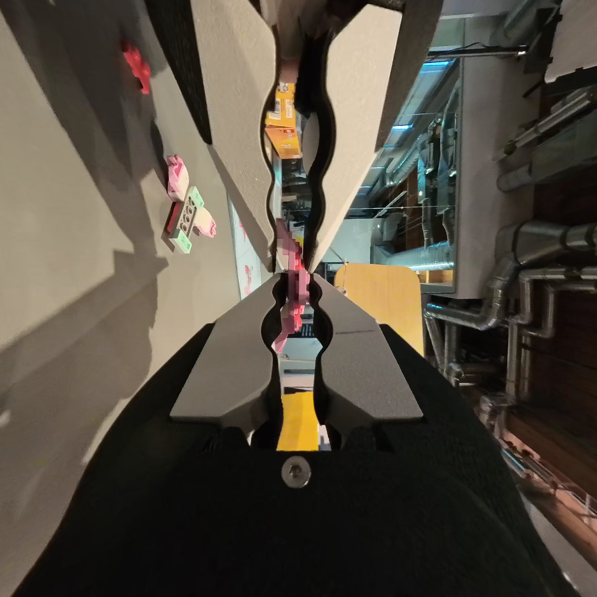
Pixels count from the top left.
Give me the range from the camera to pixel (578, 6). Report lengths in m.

around 0.702 meters

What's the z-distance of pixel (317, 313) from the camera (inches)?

around 4.1 inches

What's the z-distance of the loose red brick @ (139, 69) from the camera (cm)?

around 13.7 centimeters

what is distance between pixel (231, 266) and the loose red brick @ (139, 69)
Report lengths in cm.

around 18.2 centimeters

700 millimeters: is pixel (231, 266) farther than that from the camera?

no

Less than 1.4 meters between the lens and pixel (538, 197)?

no

